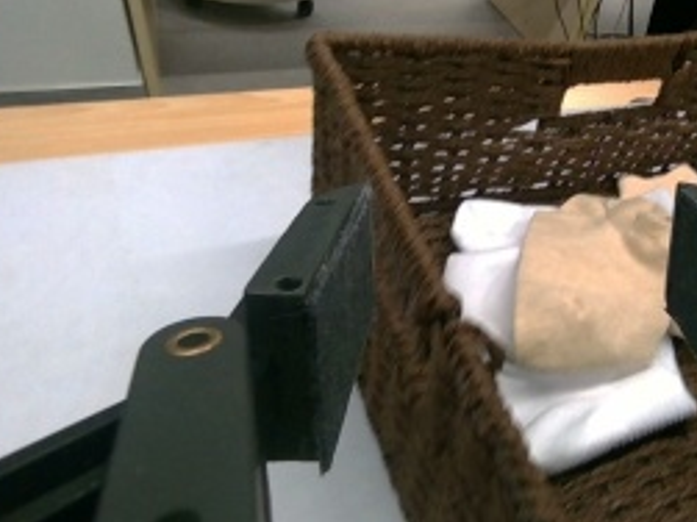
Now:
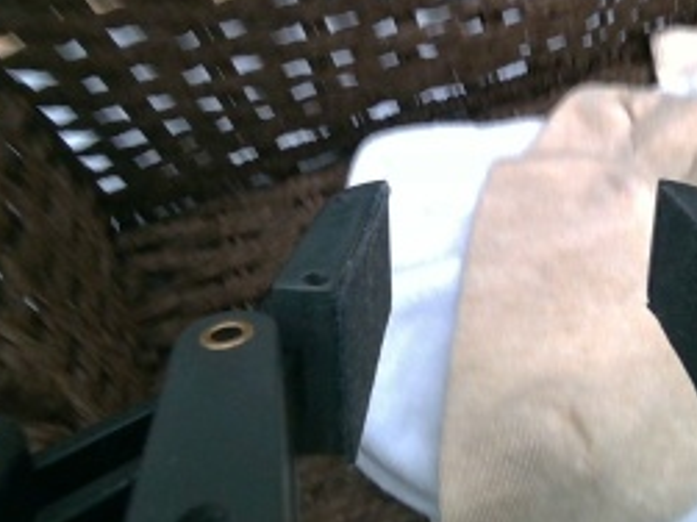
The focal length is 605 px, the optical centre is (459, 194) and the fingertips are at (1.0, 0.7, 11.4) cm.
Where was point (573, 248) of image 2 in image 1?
[577, 245]
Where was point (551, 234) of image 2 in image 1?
[566, 239]
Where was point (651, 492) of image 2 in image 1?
[611, 340]
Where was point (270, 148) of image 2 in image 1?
[407, 199]
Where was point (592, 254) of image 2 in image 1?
[587, 248]
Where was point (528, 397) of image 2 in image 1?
[556, 289]
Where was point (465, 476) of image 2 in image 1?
[526, 316]
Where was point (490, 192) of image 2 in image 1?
[535, 221]
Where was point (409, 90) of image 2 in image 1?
[487, 181]
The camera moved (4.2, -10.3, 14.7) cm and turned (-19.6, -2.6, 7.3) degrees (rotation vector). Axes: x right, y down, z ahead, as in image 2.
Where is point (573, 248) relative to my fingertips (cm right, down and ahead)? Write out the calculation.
Match in image 1: (577, 245)
Lens distortion: small
With the camera's turn undone = (577, 245) rotated by (19.6, 2.6, -7.3) degrees = (603, 16)
Shift in y = 16 - 248 = -232 px
Pixels from centre = 16 - 194 = -178 px
Depth = (focal length · move down - pixels from centre · move ahead) / shift = (605 · (-10.3) - (-178) · 14.7) / (-232) = (-6231.5 - (-2616.6)) / (-232) = -3614.9 / (-232) = 15.6 cm
Right of the camera = (x - centre x) · depth / focal length = (573 - 459) · 15.6 / 605 = 2.9 cm
Down from the camera = (y - centre y) · depth / focal length = (248 - 194) · 15.6 / 605 = 1.4 cm
Offset = (right, down, depth) - fingertips = (2.9, 1.4, 15.6) - (1.0, 0.7, 11.4) = (1.9, 0.7, 4.2) cm
Between the fingers? no
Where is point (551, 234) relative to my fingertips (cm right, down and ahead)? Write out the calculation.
Match in image 1: (566, 239)
Lens distortion: small
With the camera's turn undone = (566, 239) rotated by (19.6, 2.6, -7.3) degrees = (591, 11)
Shift in y = 11 - 234 = -223 px
Pixels from centre = 11 - 194 = -183 px
Depth = (focal length · move down - pixels from centre · move ahead) / shift = (605 · (-10.3) - (-183) · 14.7) / (-223) = (-6231.5 - (-2690.1)) / (-223) = -3541.4 / (-223) = 15.9 cm
Right of the camera = (x - centre x) · depth / focal length = (551 - 459) · 15.9 / 605 = 2.4 cm
Down from the camera = (y - centre y) · depth / focal length = (234 - 194) · 15.9 / 605 = 1.1 cm
Offset = (right, down, depth) - fingertips = (2.4, 1.1, 15.9) - (1.0, 0.7, 11.4) = (1.4, 0.4, 4.5) cm
Between the fingers? no
